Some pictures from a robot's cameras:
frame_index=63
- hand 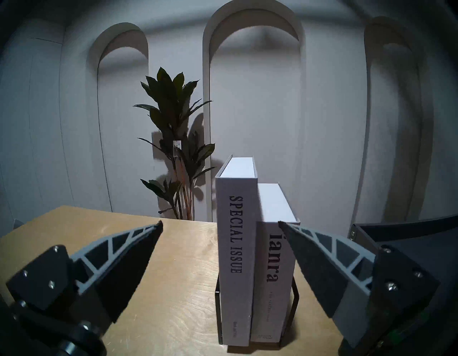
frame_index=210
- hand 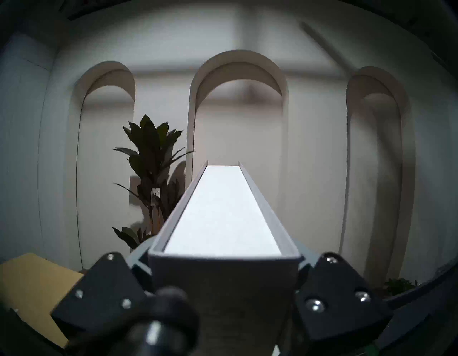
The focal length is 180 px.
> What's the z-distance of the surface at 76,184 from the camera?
5.5 feet
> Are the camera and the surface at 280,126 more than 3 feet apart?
yes
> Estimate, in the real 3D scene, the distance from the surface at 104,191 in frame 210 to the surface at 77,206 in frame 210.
1.4 feet
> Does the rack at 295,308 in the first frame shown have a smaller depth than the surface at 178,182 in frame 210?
yes
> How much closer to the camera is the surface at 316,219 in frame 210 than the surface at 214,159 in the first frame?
1.2 feet
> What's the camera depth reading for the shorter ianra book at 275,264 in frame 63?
0.6 feet
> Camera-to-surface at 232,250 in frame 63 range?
0.6 feet
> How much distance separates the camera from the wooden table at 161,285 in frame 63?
1.3 feet
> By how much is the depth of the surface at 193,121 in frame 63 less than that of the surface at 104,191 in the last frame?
0.7 feet
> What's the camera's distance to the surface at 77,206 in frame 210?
5.6 feet
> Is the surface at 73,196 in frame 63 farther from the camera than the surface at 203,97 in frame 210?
yes
